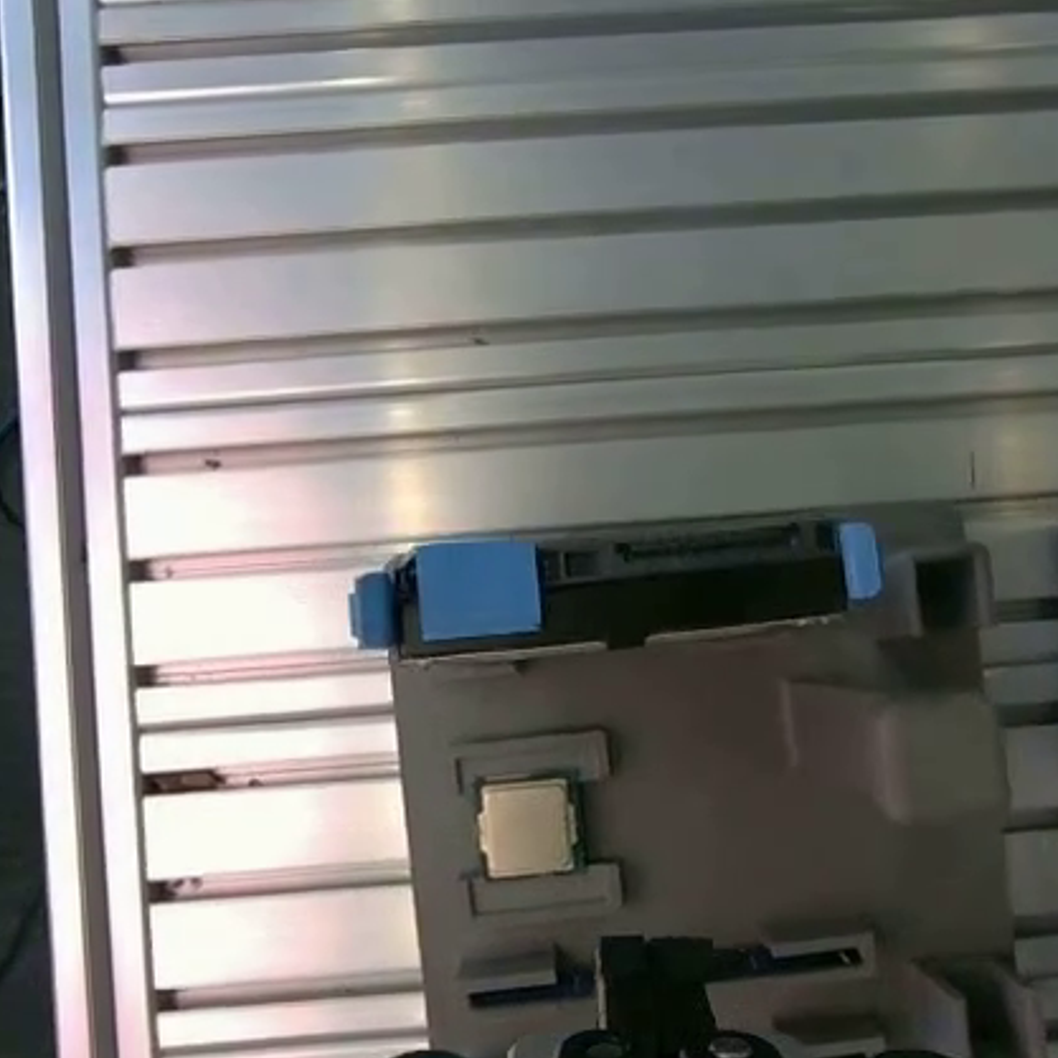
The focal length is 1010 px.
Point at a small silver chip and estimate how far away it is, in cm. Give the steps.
Location: (526, 818)
Opposite edges: (481, 832), (577, 823)
Size in the image = √((577 - 481)² + (832 - 823)²) = 96 px
Real size ≈ 3.4 cm
Distance = focal length · real size / size in the image = 1010 · 3.4 / 96 = 35.8 cm
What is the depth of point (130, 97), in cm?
38.3
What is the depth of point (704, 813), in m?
0.368
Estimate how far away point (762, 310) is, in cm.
38.6
